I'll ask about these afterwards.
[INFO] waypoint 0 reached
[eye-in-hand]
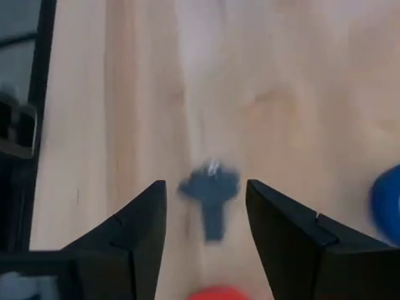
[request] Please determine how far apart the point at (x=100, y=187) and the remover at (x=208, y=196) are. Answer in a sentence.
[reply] The real-world distance between the point at (x=100, y=187) and the remover at (x=208, y=196) is approximately 105 mm.
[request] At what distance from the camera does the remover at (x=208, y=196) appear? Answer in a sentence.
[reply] The remover at (x=208, y=196) lies at roughly 167 mm from the camera.
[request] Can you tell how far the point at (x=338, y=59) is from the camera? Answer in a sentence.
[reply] The point at (x=338, y=59) is at a depth of 222 mm.
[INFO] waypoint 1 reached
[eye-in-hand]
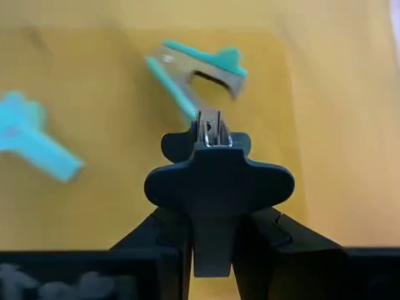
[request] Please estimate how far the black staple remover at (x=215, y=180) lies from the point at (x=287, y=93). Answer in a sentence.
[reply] The straight-line distance between the black staple remover at (x=215, y=180) and the point at (x=287, y=93) is 138 mm.
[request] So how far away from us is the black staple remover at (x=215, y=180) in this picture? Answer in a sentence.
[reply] The z-distance from the camera to the black staple remover at (x=215, y=180) is 71 mm.
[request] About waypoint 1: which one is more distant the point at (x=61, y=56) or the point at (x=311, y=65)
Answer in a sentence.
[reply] Given the point at (x=61, y=56) and the point at (x=311, y=65), the farther one from the lens is the point at (x=311, y=65).
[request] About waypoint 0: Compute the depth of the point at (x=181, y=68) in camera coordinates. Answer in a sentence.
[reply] Along the camera's viewing axis, the point at (x=181, y=68) is 246 mm out.
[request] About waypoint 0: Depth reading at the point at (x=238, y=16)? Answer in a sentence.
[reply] In camera coordinates, the point at (x=238, y=16) has a depth of 253 mm.
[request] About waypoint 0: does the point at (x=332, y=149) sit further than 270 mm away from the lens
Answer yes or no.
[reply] No.
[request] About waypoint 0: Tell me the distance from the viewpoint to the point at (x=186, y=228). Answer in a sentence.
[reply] The distance from the camera to the point at (x=186, y=228) is 201 mm.
